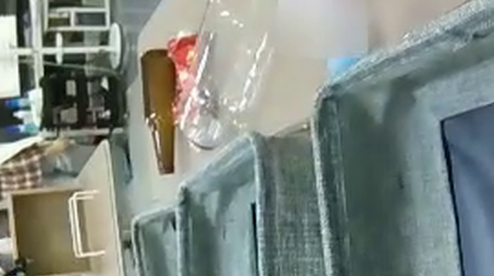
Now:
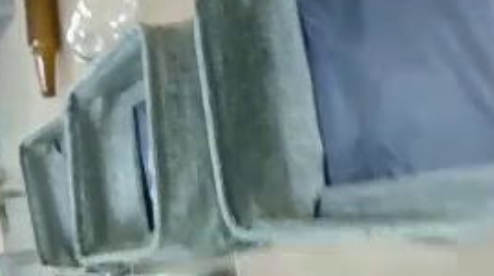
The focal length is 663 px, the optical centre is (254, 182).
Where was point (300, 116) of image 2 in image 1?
[440, 262]
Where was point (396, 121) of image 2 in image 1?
out of view
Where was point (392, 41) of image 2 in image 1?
out of view
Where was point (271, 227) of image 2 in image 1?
out of view
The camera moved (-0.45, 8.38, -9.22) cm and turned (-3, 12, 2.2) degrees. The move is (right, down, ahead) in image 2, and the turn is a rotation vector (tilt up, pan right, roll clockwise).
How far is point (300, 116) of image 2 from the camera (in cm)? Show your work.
Same point in image 1: (440, 262)
Lens distortion: too large to triangulate
Depth by eye ≈ 55.0 cm
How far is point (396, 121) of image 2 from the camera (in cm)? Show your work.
Same point in image 1: out of view, so can't triangulate
Depth by eye ≈ 46.9 cm
